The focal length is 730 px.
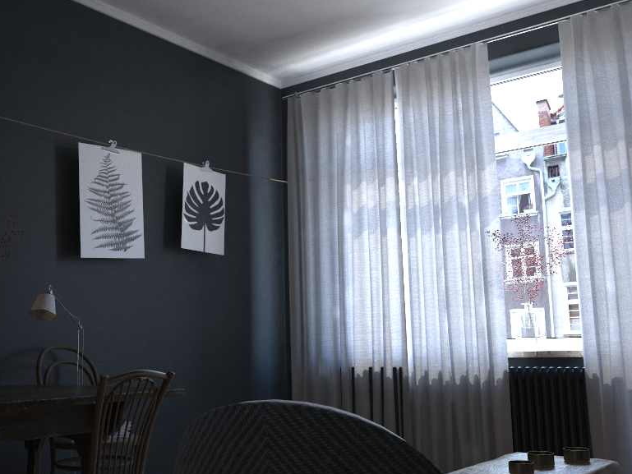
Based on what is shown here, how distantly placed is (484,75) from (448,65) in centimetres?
28

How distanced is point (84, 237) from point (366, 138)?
6.89 ft

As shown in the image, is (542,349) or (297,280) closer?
(542,349)

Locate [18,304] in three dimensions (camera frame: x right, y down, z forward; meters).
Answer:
(-1.57, 0.35, 3.77)

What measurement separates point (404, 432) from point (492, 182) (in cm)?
168

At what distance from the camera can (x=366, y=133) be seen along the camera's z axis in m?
5.14

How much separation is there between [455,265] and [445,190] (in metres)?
0.48

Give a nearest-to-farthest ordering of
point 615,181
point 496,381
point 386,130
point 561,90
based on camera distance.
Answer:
point 615,181 → point 496,381 → point 561,90 → point 386,130

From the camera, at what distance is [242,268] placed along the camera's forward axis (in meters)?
5.25

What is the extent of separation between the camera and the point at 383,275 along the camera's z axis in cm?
490

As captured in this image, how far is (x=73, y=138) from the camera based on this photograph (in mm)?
4166

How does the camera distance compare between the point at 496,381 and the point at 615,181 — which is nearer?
the point at 615,181

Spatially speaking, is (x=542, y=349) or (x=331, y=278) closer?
(x=542, y=349)

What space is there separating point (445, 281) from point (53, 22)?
282 cm

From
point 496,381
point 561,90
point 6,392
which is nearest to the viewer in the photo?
point 6,392

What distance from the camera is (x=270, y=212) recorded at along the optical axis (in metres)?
5.59

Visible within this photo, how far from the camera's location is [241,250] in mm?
5264

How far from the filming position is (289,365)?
5521 mm

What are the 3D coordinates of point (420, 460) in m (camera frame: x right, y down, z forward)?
(0.14, 0.30, 1.00)

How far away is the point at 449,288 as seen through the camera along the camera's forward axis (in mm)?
4594

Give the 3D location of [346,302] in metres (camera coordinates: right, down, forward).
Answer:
(0.21, 0.46, 5.12)

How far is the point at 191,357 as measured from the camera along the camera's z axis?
187 inches

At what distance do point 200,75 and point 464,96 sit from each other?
1.83 m
